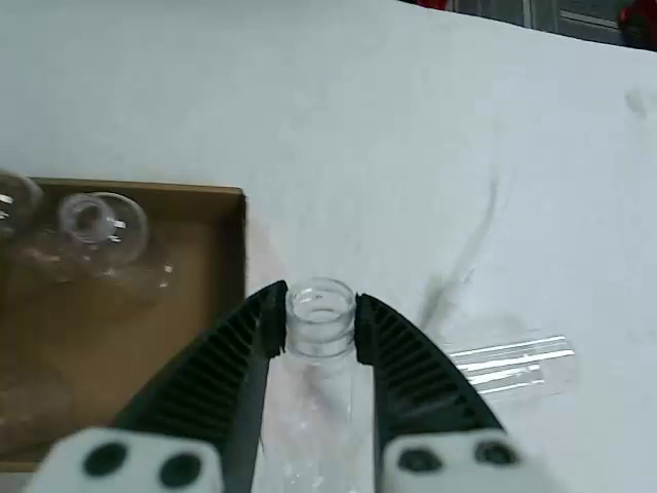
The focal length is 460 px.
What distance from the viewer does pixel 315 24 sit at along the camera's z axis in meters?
0.363

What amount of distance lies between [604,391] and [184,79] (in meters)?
0.367

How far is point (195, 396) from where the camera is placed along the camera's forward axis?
3.60 inches

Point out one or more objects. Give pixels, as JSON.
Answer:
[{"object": "clear bottle", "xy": [317, 389]}]

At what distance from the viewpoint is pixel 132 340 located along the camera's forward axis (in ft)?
0.926

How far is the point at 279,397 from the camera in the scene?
28.6cm

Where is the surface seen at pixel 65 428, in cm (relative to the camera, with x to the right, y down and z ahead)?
(-15.6, 10.4, 26.5)

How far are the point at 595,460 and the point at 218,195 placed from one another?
11.63 inches

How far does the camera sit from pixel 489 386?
308mm

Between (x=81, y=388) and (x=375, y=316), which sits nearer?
(x=375, y=316)

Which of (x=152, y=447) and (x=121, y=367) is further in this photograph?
(x=121, y=367)

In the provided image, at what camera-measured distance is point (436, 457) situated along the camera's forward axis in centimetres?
7.7

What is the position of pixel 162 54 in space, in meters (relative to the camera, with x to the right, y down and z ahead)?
(-0.127, -0.139, 0.336)

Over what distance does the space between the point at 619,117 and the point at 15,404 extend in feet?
1.585

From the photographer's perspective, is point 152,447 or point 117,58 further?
point 117,58

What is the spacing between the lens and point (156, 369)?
280 millimetres

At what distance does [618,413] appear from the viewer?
316 millimetres

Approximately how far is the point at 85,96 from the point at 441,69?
265 mm
